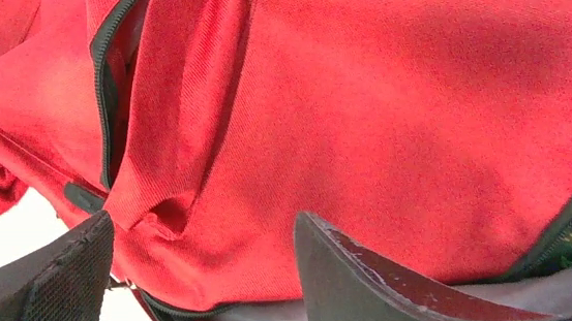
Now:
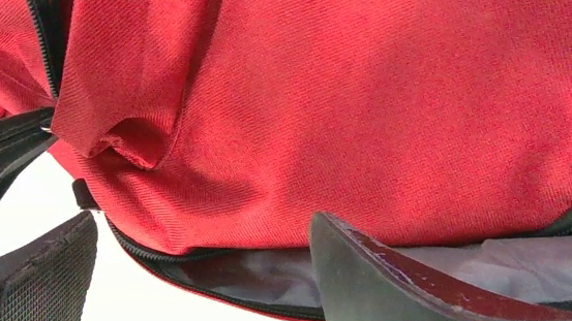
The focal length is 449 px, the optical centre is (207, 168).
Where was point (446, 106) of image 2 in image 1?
[410, 181]
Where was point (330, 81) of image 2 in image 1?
[319, 162]
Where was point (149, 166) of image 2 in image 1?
[175, 236]
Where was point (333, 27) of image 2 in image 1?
[319, 121]
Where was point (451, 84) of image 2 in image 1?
[412, 164]
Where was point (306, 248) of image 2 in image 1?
[304, 300]
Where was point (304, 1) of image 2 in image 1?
[296, 101]
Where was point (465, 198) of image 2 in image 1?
[431, 255]
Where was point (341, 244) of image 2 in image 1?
on the gripper
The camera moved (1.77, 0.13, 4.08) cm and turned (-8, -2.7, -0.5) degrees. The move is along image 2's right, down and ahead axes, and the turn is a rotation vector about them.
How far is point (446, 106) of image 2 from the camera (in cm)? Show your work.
Same point in image 1: (410, 181)
Lens distortion: small
Without the rotation = (410, 181) rotated by (8, 2.7, 0.5) degrees = (437, 120)
Disparity in y = 120 - 106 = 14 px
Pixels from centre = 120 - 168 = -48 px
Depth = (focal length × move down - pixels from centre × move ahead) / disparity = (449 × 0.13 - (-48) × 4.08) / 14 = (58.37 - (-195.84)) / 14 = 254.21 / 14 = 18.2 cm
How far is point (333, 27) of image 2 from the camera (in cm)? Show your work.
Same point in image 1: (319, 121)
Lens distortion: small
Without the rotation = (319, 121) rotated by (8, 2.7, 0.5) degrees = (346, 56)
Disparity in y = 56 - 27 = 29 px
Pixels from centre = 56 - 168 = -112 px
Depth = (focal length × move down - pixels from centre × move ahead) / disparity = (449 × 0.13 - (-112) × 4.08) / 29 = (58.37 - (-456.96)) / 29 = 515.33 / 29 = 17.8 cm
